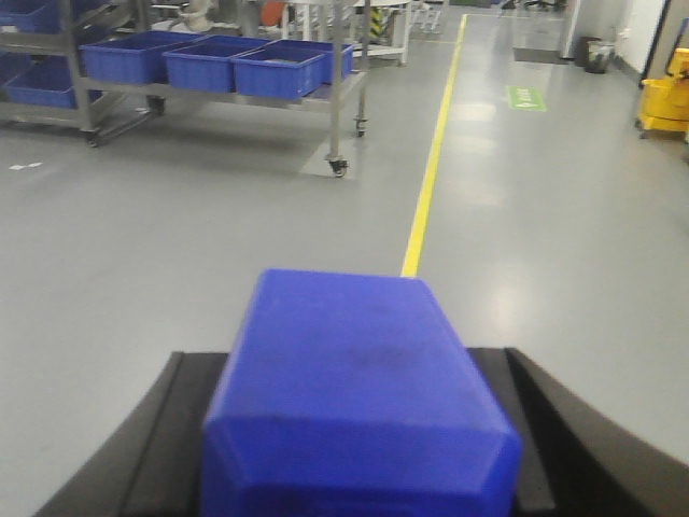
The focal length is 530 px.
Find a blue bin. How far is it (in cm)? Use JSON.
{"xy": [352, 408], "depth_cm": 7.3}
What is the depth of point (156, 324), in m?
1.657
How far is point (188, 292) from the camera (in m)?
1.805
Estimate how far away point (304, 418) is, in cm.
7.1
